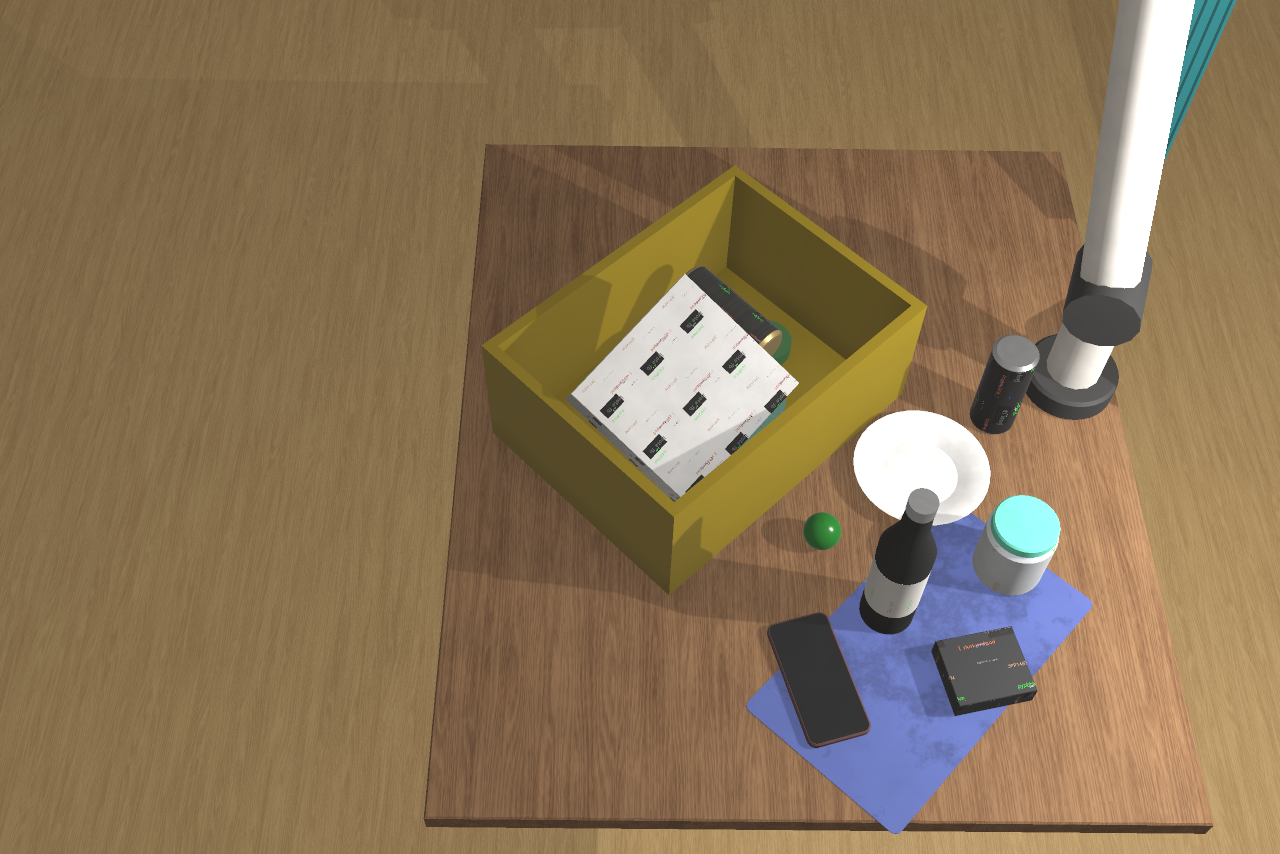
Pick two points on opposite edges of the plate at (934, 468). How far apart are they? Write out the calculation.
Real size ≈ 15.7 cm
Edges: (854, 456), (989, 477)
Size in the image = √((989 - 854)² + (477 - 456)²) = 137 px
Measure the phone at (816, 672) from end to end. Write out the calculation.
Real size ≈ 14.1 cm
Edges: (796, 618), (841, 740)
Size in the image = √((841 - 796)² + (740 - 618)²) = 130 px
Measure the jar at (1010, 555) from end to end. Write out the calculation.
Real size ≈ 11.4 cm
Edges: (993, 590), (1039, 499)
Size in the image = √((1039 - 993)² + (590 - 499)²) = 102 px
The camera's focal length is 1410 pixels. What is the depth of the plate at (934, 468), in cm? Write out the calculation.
Distance from the camera = focal length × real size / size in the image = 1410 × 15.7 / 137 = 161.6 cm
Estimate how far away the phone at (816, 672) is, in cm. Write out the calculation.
Distance from the camera = focal length × real size / size in the image = 1410 × 14.1 / 130 = 152.9 cm
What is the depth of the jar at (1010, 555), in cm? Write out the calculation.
Distance from the camera = focal length × real size / size in the image = 1410 × 11.4 / 102 = 157.6 cm
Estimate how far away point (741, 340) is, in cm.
152.1
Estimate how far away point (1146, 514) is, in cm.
273.7
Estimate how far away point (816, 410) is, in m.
1.54
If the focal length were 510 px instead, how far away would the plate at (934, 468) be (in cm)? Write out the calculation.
Distance from the camera = focal length × real size / size in the image = 510 × 15.7 / 137 = 58.4 cm
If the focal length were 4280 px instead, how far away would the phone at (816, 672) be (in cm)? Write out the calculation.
Distance from the camera = focal length × real size / size in the image = 4280 × 14.1 / 130 = 464.2 cm
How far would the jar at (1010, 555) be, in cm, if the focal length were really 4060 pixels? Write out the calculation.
Distance from the camera = focal length × real size / size in the image = 4060 × 11.4 / 102 = 453.8 cm
